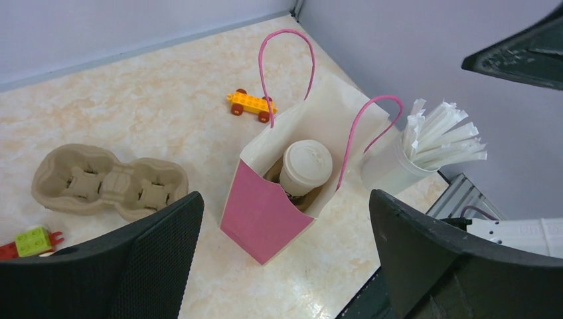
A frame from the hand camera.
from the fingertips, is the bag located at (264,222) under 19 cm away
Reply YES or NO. NO.
